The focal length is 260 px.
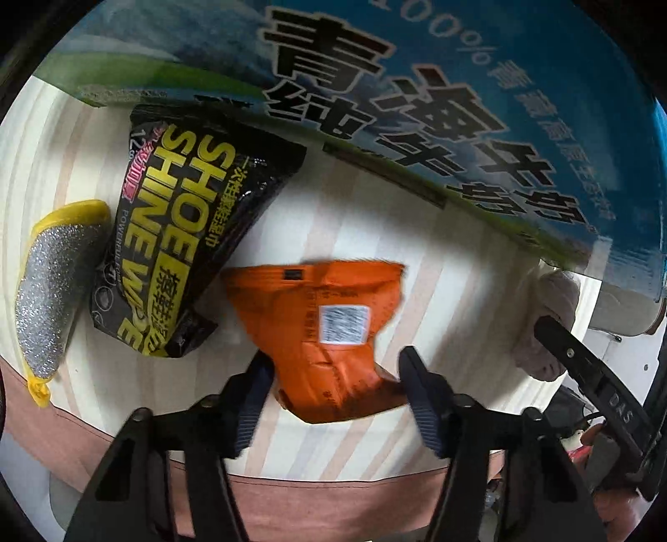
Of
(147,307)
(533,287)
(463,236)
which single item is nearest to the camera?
(147,307)

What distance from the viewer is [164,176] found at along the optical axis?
2.41 inches

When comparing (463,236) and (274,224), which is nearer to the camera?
(274,224)

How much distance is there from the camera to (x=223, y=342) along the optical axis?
0.339ft

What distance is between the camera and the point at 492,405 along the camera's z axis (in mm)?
169

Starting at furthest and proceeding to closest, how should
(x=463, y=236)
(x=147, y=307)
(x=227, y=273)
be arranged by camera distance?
1. (x=463, y=236)
2. (x=227, y=273)
3. (x=147, y=307)

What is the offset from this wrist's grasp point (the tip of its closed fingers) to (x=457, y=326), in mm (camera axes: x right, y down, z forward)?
(71, -10, 3)

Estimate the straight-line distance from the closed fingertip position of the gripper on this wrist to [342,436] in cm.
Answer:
5.8

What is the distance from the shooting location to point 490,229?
0.411ft

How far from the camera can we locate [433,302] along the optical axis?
12.6cm

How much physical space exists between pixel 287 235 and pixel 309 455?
0.13m

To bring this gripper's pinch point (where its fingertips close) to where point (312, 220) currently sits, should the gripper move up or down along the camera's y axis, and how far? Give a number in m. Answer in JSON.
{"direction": "up", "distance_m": 0.060}

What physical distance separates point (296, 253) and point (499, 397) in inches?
7.96

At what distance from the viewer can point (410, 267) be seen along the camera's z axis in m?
0.12

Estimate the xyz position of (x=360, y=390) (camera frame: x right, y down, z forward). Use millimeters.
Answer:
(10, 45, 101)

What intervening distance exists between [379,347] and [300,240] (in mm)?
65

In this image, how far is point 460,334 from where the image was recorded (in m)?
0.14

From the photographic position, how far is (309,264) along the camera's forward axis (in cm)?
10.5

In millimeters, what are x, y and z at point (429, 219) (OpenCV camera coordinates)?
(45, -30, 114)

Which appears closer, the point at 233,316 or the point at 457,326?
the point at 233,316

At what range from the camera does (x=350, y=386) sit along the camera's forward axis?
100 millimetres

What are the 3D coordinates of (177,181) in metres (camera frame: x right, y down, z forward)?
(-0.048, -0.030, 0.062)

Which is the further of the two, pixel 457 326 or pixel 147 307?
pixel 457 326

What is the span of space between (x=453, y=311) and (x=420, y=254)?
40 mm

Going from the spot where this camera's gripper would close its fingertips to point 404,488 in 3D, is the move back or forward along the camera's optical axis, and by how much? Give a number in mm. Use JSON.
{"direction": "forward", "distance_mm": 40}

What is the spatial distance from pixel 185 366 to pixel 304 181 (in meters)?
0.10
